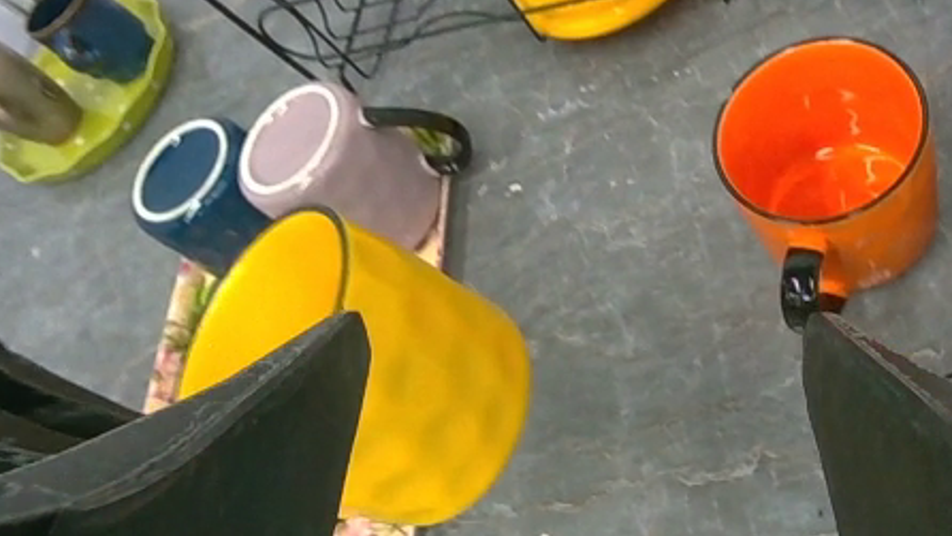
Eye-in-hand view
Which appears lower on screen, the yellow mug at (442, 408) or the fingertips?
the yellow mug at (442, 408)
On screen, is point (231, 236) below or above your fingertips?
above
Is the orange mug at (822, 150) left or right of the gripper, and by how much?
right 11.6 cm
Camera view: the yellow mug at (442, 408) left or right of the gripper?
left
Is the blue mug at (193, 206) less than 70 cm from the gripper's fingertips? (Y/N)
Y
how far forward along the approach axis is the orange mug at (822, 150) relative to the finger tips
20.9 cm
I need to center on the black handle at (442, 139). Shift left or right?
left
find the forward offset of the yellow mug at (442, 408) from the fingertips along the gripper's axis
4.0 cm
